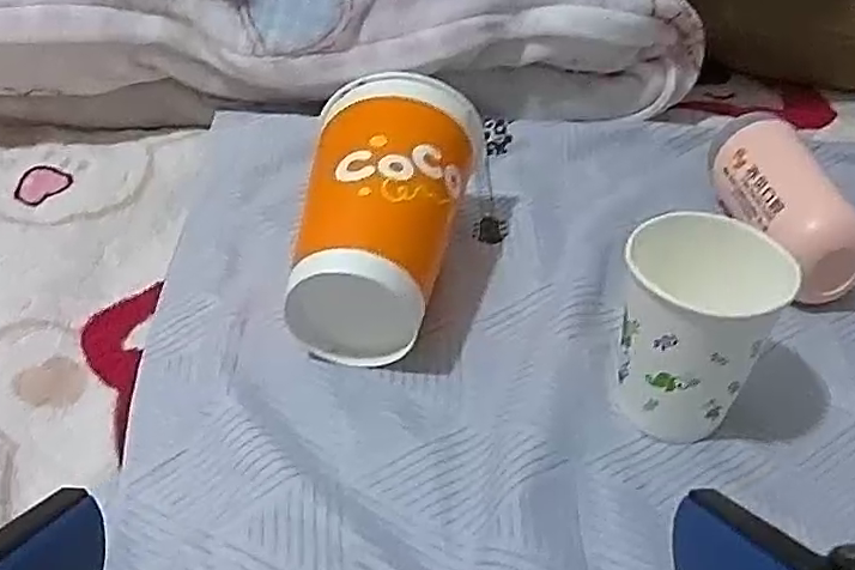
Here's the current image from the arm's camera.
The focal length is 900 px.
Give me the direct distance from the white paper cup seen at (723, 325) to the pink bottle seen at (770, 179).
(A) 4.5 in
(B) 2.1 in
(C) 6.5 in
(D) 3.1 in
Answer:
C
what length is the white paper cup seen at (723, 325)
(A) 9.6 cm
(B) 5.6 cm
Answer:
A
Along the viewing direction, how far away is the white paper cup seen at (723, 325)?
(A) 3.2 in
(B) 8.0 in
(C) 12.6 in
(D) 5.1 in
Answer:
C
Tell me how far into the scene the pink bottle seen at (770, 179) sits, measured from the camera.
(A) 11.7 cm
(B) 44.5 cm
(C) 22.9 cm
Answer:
B
